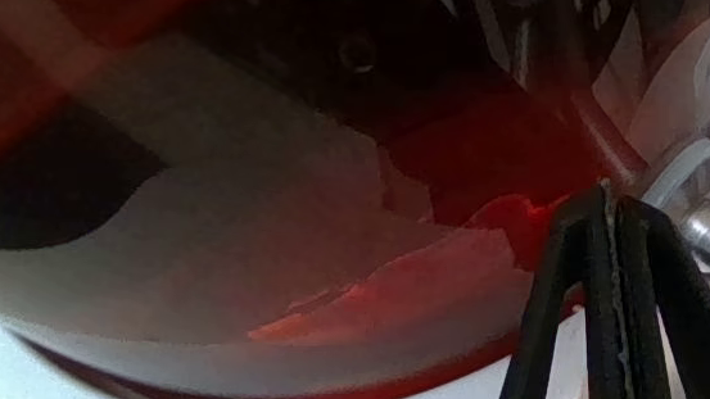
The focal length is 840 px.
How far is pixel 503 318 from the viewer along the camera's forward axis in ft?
0.447

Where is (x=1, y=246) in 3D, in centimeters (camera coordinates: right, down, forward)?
(-4.4, 0.6, 11.8)

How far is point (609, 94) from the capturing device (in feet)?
0.382

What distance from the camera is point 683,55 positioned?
12.2 cm

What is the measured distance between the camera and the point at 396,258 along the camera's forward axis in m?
0.120

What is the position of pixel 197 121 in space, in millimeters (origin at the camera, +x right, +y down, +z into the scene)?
(-17, -9, 100)

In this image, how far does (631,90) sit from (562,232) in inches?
0.94

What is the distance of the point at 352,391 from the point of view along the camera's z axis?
0.144m

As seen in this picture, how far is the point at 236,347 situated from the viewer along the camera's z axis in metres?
0.132

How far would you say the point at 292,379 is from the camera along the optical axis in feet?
0.465

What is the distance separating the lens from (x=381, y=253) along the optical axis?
119 mm

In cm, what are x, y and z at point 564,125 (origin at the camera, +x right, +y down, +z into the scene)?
(2.9, -1.1, 11.6)

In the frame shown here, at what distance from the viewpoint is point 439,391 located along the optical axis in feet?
0.453
